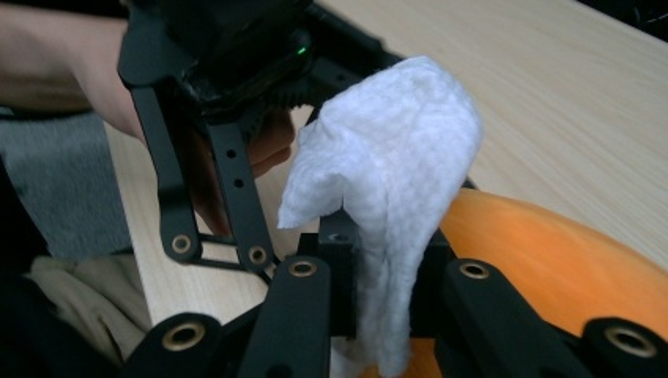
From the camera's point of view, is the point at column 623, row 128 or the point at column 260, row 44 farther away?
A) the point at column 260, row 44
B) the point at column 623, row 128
B)
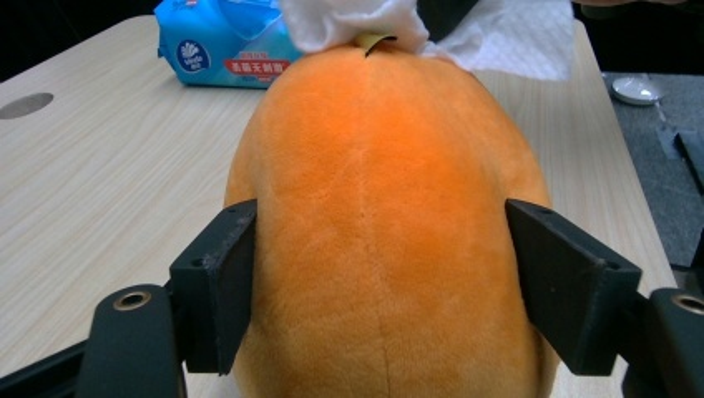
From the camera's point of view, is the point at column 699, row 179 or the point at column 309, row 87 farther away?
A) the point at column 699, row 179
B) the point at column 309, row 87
A)
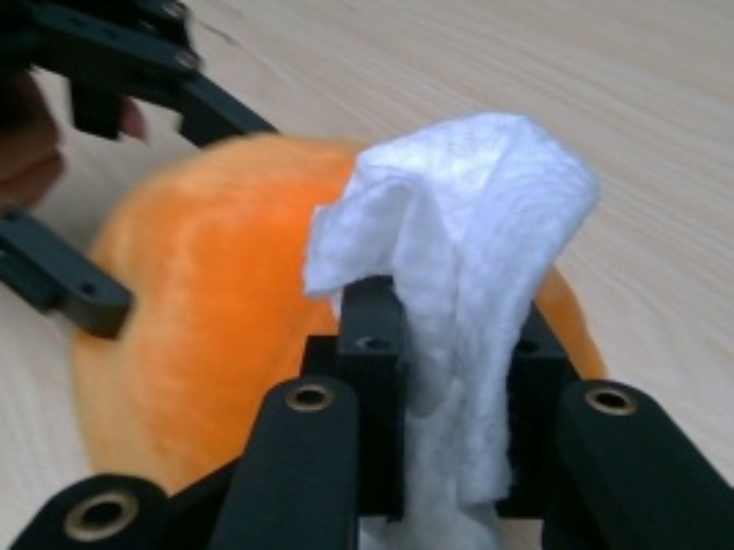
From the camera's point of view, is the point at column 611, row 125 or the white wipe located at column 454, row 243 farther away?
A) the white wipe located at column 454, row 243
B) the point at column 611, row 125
B)
